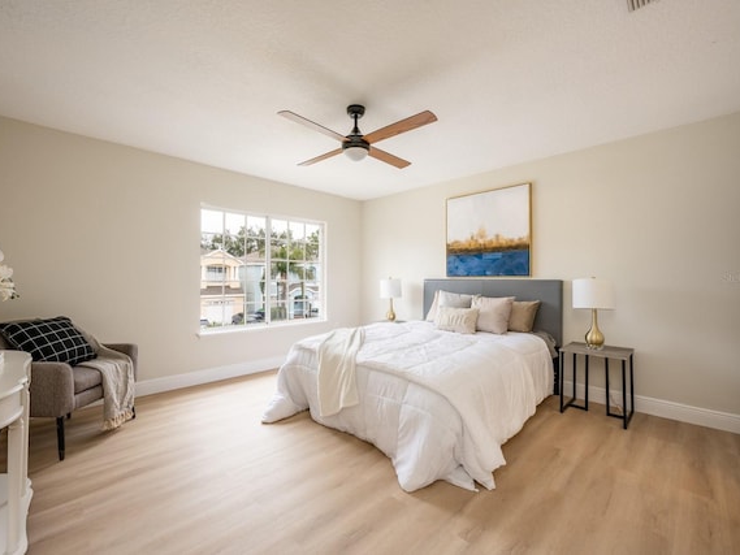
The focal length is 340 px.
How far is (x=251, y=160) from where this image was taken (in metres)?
3.80

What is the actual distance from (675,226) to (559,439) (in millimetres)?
2119

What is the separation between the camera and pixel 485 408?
2268mm

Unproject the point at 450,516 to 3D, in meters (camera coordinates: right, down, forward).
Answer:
(0.41, 1.24, 1.80)

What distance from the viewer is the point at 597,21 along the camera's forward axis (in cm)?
183

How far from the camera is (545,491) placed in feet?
6.65

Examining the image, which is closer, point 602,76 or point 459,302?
point 602,76

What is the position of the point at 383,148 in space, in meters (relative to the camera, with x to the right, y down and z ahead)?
(0.12, -1.29, 3.47)

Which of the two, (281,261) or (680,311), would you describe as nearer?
(680,311)

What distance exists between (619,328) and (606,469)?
1.58 metres

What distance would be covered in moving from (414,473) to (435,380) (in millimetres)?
546

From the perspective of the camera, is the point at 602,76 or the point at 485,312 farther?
the point at 485,312

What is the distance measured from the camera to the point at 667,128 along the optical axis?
124 inches

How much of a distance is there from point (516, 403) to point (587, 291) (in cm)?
123

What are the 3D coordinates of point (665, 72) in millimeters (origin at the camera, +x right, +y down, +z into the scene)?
(1880, -1314, 2281)

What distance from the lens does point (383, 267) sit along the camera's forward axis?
5.44 metres

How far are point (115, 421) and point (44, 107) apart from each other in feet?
8.25

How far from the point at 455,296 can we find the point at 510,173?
1573mm

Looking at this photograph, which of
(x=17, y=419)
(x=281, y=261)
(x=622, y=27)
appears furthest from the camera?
(x=281, y=261)

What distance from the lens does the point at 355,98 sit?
2.51 meters

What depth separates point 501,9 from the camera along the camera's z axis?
1728 mm

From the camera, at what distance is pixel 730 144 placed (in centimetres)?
289

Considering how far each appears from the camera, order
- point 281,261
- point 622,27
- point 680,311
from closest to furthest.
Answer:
point 622,27, point 680,311, point 281,261
